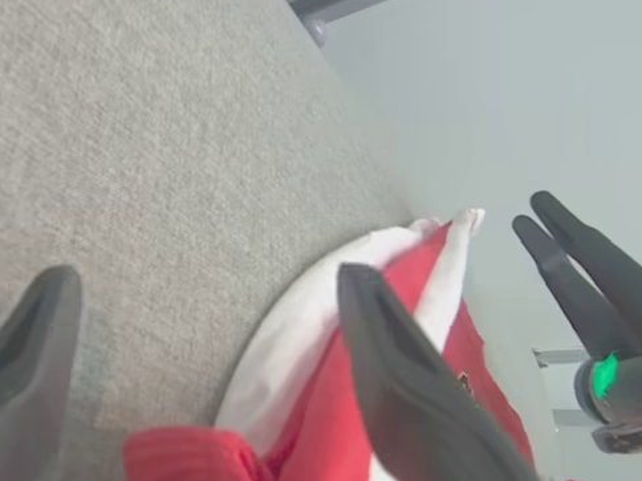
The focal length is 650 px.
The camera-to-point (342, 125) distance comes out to 0.300m.
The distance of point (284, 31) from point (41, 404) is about 0.217m.
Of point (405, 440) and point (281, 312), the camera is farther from point (281, 312).
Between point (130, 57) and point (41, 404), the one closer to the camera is point (41, 404).
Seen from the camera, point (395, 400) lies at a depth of 0.084m.
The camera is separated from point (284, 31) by 0.266m.
